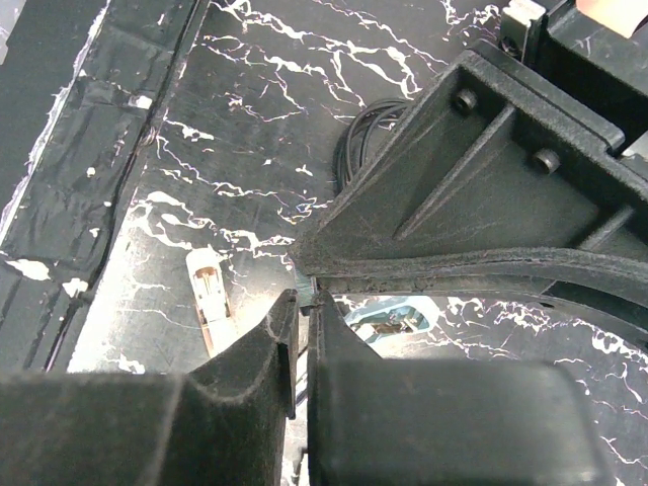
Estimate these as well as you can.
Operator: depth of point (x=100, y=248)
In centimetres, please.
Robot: around 36.3 centimetres
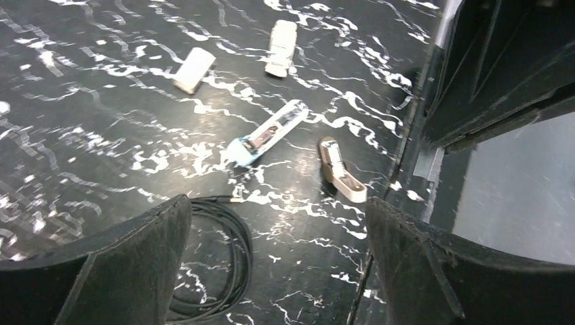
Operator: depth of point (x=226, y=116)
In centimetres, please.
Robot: around 40.3 centimetres
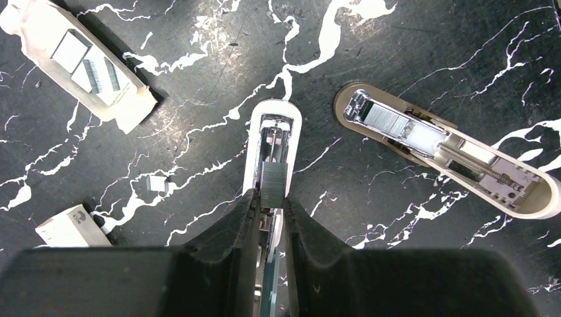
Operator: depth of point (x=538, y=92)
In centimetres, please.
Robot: around 16.7 centimetres
